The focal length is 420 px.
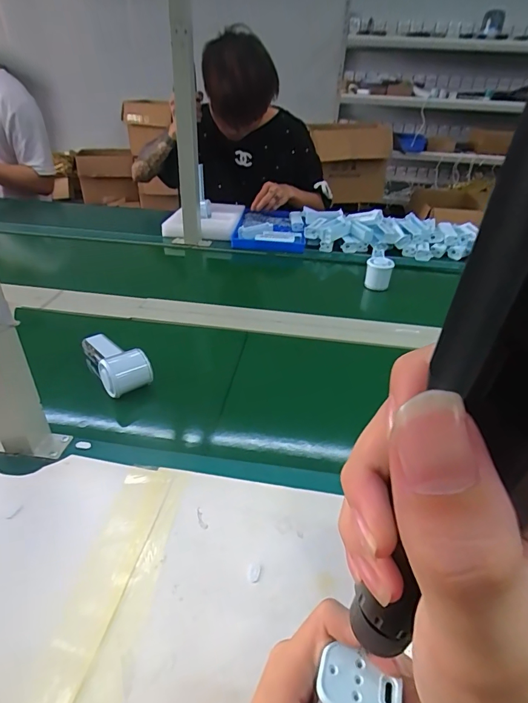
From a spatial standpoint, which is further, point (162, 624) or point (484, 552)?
point (162, 624)

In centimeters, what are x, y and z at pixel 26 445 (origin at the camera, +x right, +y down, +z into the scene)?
(-28.1, 11.1, 49.3)

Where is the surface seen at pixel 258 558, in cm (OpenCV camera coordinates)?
(-0.6, 20.0, 40.3)

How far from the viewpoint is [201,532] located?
1.397 feet

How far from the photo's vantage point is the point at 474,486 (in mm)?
71

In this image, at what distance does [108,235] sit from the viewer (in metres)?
1.050

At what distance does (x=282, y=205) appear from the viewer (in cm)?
120.2

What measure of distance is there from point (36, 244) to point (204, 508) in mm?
930

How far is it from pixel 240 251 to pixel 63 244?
454 millimetres

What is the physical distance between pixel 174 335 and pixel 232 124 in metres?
0.642

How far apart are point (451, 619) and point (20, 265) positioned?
1285mm

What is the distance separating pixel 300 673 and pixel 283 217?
1149mm

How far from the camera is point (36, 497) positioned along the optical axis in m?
0.444

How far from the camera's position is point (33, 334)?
27.67 inches

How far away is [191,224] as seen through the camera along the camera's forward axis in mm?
1122

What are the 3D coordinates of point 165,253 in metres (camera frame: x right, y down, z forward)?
(-0.252, -0.251, 1.063)

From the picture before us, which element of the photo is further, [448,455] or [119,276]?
[119,276]

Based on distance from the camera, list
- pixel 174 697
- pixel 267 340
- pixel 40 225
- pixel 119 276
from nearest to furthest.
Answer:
pixel 174 697 < pixel 267 340 < pixel 40 225 < pixel 119 276

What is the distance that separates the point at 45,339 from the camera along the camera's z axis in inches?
28.18

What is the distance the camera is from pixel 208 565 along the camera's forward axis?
1.305ft

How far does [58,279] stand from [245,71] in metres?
0.705

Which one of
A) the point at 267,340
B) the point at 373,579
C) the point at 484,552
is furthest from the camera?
the point at 267,340

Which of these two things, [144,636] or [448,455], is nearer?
[448,455]
